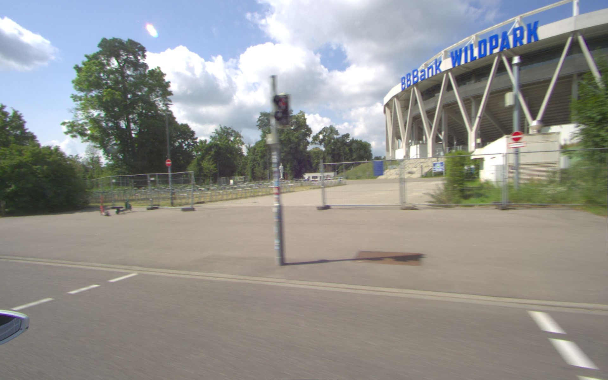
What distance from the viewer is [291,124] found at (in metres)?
5.67

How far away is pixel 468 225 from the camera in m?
9.15

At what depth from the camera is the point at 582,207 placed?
1045 centimetres

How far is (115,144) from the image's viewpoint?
43027 mm

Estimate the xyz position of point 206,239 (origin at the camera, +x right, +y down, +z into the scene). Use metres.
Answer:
(-2.80, 1.20, 8.90)

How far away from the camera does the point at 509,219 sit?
966 centimetres

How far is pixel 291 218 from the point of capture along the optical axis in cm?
1198

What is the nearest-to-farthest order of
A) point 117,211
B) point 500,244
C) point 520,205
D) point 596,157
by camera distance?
1. point 500,244
2. point 520,205
3. point 596,157
4. point 117,211

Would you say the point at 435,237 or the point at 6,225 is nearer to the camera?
the point at 435,237

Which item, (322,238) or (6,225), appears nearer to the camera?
(322,238)

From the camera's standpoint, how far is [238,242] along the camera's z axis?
27.2ft

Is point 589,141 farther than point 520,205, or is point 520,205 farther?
point 589,141

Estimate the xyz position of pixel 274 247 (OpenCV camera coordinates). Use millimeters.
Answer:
(-736, 1205, 7595)

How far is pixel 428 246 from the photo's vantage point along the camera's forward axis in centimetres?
695

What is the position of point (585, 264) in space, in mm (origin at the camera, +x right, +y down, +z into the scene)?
(4750, 1120, 5257)

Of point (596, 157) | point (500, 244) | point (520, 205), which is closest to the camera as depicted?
point (500, 244)

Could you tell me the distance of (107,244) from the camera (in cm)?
882

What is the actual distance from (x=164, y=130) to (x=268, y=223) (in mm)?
41032

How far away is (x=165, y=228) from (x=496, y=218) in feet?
36.8

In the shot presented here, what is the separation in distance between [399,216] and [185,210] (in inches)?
426

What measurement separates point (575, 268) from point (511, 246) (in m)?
1.53

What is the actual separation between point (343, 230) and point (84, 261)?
21.4 feet

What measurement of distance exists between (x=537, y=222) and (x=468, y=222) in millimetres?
1801
